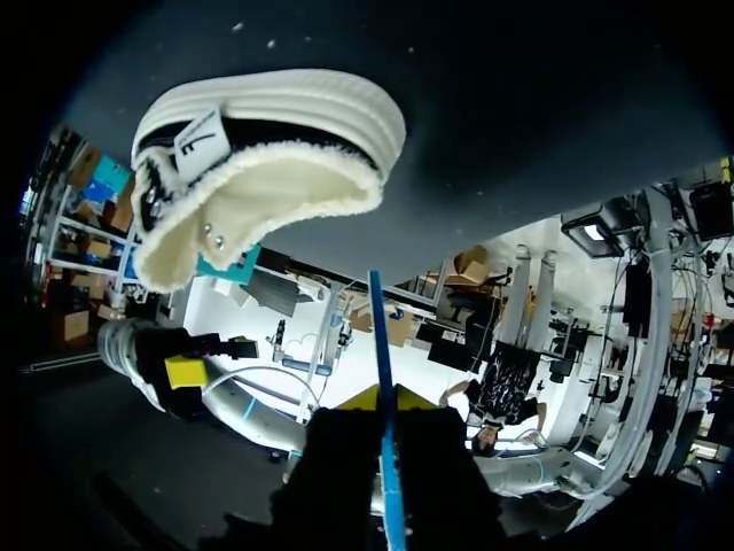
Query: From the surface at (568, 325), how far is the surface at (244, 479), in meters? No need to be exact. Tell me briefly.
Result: Between the surface at (568, 325) and the surface at (244, 479), the distance is 4.89 meters.
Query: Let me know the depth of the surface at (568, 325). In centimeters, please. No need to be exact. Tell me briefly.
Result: The surface at (568, 325) sits 275 centimeters from the camera.
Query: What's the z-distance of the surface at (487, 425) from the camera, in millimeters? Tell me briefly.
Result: The surface at (487, 425) has a depth from the camera of 1522 millimeters.
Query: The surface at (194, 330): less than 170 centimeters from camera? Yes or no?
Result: no
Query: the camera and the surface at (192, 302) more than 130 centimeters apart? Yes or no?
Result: yes
